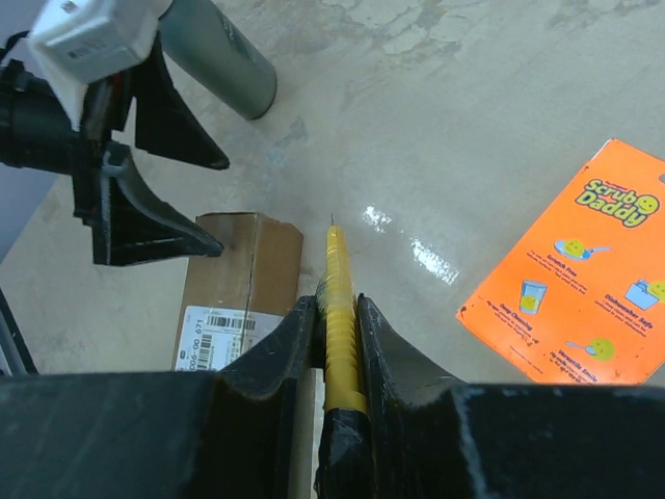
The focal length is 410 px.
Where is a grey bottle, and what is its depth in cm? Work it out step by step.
Position in the image: (219, 62)
Edges: (196, 79), (242, 33)
Apparent span = √((242 - 196)² + (79 - 33)²) = 65 px
Physical span ≈ 6.7 cm
Depth = focal length · physical span / apparent span = 410 · 6.7 / 65 = 42.3 cm
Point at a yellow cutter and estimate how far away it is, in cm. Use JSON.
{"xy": [335, 282], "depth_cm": 14.2}
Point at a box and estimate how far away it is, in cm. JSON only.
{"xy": [234, 282], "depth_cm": 33.3}
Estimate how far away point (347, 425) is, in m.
0.09
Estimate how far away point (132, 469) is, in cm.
3.0
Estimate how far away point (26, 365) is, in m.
0.56
